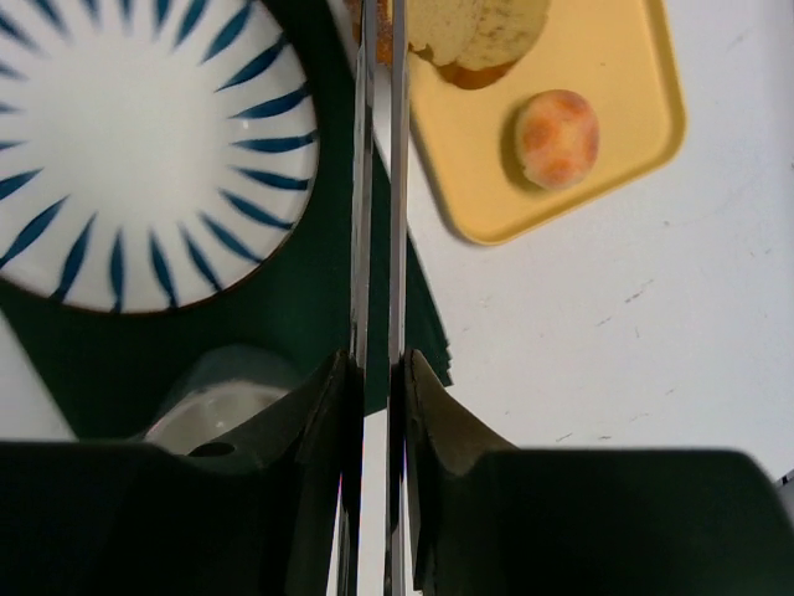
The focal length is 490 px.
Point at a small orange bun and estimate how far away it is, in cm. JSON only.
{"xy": [558, 123], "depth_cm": 32.3}
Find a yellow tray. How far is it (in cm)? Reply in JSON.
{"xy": [604, 50], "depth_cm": 36.5}
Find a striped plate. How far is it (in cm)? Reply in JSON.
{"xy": [158, 124], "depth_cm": 27.2}
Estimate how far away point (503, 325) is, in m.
0.38
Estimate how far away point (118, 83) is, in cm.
26.3
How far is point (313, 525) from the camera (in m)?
0.08
